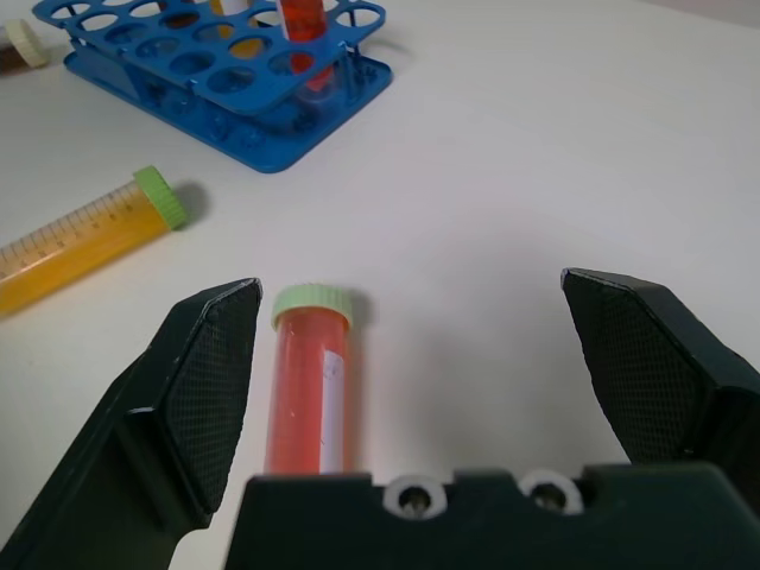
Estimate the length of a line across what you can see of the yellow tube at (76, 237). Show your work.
Actual size: about 3.1 cm
Edges: (65, 216), (94, 268)
Size in the image = sqrt((94 - 65)^2 + (268 - 216)^2) = 60 px
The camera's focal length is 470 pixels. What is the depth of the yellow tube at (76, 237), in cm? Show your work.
Depth = focal length * actual size / size in the image = 470 * 3.1 / 60 = 24.3 cm
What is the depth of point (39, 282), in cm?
23.0
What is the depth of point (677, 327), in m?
0.069
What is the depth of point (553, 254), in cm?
23.5
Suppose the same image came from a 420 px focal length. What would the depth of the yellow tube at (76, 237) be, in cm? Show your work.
Depth = focal length * actual size / size in the image = 420 * 3.1 / 60 = 21.7 cm
